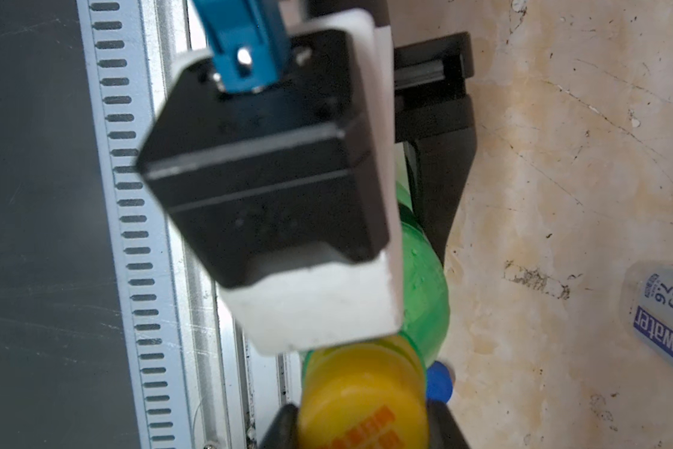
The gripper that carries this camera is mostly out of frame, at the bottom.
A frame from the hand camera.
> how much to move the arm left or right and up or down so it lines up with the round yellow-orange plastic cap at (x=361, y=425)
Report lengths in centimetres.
Left: 0.1 centimeters, then up: 1.4 centimeters
